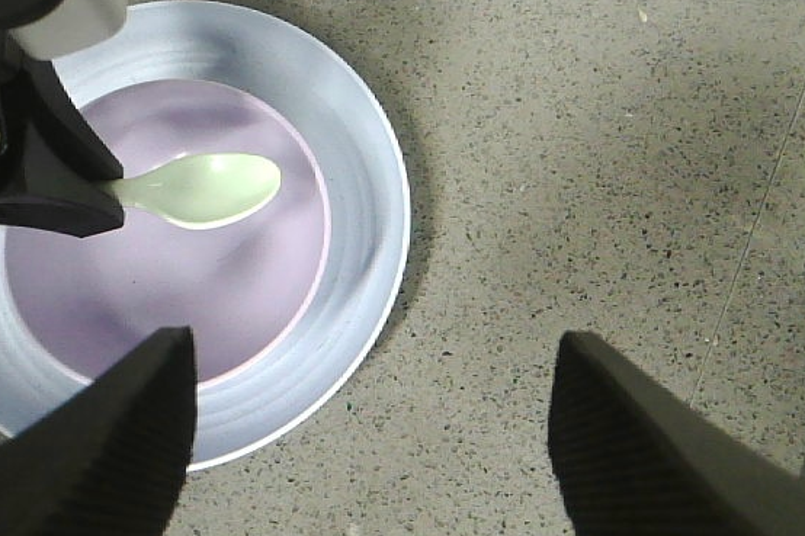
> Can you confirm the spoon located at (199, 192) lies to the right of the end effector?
Nope
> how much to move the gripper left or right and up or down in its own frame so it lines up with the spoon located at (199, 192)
Left: 6.8cm, down: 2.6cm
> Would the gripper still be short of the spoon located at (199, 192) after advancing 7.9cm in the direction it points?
Yep
